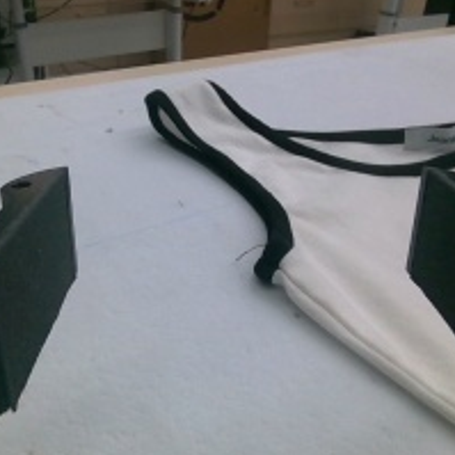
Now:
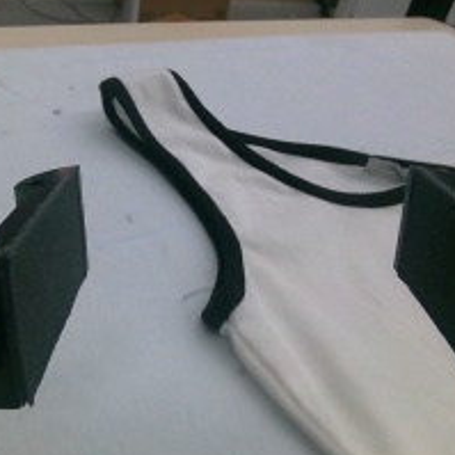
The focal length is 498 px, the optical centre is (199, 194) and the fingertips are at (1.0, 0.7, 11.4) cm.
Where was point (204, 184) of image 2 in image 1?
[249, 170]
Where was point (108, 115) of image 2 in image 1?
[155, 126]
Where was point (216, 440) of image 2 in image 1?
[277, 369]
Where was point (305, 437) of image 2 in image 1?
[365, 362]
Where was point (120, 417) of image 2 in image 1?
[184, 356]
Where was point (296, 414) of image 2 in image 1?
[353, 342]
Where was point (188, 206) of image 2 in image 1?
[235, 190]
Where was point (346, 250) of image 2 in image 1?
[390, 211]
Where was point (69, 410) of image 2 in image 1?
[136, 350]
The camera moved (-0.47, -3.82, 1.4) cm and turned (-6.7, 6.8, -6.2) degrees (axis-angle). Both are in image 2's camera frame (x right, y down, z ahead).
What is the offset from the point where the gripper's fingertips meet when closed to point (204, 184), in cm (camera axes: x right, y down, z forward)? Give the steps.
Match in image 1: (249, 170)
Lens distortion: small
With the camera's turn undone = (249, 170) rotated by (6.7, -6.8, 6.2) degrees = (196, 114)
Disparity in y = 114 - 184 = -70 px
Pixels from centre = 114 - 194 = -80 px
Depth = (focal length × move down - pixels from centre × move ahead) / disparity = (498 × (-3.82) - (-80) × 1.4) / (-70) = (-1902.36 - (-112)) / (-70) = -1790.36 / (-70) = 25.6 cm
Right of the camera = (x - centre x) × depth / focal length = (204 - 199) × 25.6 / 498 = 0.3 cm
Down from the camera = (y - centre y) × depth / focal length = (184 - 194) × 25.6 / 498 = -0.5 cm
From the fingertips = (right, down, depth) - fingertips = (0.3, -0.5, 25.6) - (1.0, 0.7, 11.4) = (-0.7, -1.2, 14.2) cm
Would the fingertips close on that exact spot? no
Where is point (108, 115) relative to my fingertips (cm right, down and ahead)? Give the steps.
Match in image 1: (155, 126)
Lens distortion: small
With the camera's turn undone = (155, 126) rotated by (6.7, -6.8, 6.2) degrees = (104, 56)
Disparity in y = 56 - 115 = -59 px
Pixels from centre = 56 - 194 = -138 px
Depth = (focal length × move down - pixels from centre × move ahead) / disparity = (498 × (-3.82) - (-138) × 1.4) / (-59) = (-1902.36 - (-193.2)) / (-59) = -1709.16 / (-59) = 29.0 cm
Right of the camera = (x - centre x) × depth / focal length = (108 - 199) × 29.0 / 498 = -5.3 cm
Down from the camera = (y - centre y) × depth / focal length = (115 - 194) × 29.0 / 498 = -4.6 cm
From the fingertips = (right, down, depth) - fingertips = (-5.3, -4.6, 29.0) - (1.0, 0.7, 11.4) = (-6.3, -5.3, 17.6) cm
Would the fingertips close on that exact spot? no
